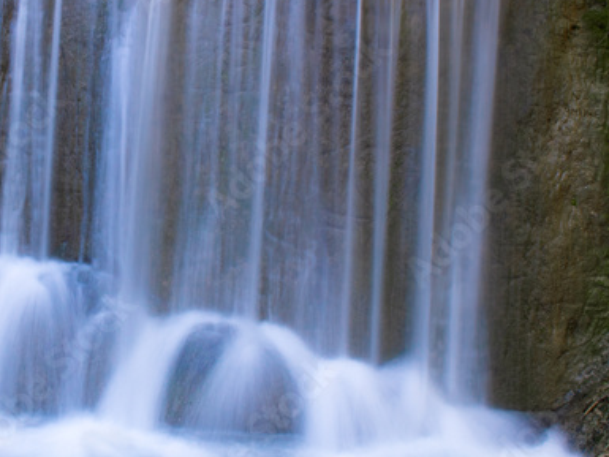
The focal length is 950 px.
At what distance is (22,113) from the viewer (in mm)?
6112

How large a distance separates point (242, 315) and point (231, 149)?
1027 mm

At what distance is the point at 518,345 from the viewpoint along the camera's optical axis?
5744 mm

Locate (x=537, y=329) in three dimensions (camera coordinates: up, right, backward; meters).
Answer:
(-0.56, 1.27, -5.74)

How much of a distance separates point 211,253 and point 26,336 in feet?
4.11

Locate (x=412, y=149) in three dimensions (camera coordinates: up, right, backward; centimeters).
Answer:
(47, 61, -577)

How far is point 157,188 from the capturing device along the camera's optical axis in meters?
5.97

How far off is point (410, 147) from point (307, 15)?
1.01m

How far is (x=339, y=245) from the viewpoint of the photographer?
5.81 m

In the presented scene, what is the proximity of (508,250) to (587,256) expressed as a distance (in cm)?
41

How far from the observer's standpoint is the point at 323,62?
582 cm

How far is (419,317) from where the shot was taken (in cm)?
579

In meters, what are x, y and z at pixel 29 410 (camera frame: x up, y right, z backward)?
(-1.10, -1.65, -5.59)

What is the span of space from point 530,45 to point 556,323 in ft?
5.20

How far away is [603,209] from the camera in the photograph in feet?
18.6

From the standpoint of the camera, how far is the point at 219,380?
18.4ft

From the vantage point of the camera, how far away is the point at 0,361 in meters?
5.60

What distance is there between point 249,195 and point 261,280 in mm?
529
